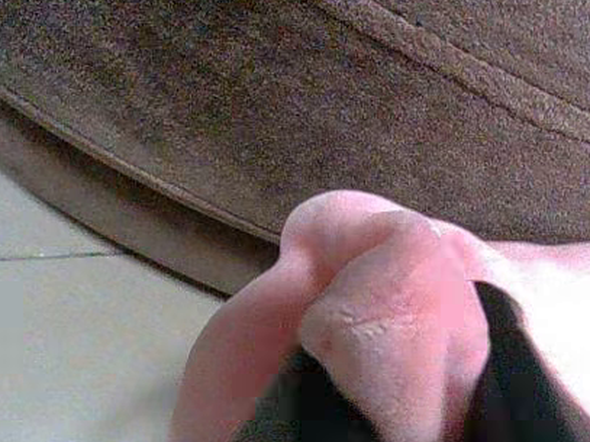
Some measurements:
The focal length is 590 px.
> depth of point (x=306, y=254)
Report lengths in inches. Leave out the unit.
4.2
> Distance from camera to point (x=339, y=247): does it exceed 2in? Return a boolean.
true
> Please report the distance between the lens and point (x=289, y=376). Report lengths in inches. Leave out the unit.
2.6
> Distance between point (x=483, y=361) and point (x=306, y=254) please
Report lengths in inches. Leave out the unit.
1.8
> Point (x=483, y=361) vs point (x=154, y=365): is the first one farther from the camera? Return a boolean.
false
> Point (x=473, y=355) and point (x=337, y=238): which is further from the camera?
point (x=337, y=238)
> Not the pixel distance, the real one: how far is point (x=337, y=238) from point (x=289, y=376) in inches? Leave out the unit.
1.5
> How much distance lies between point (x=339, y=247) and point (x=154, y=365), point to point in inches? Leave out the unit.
12.3
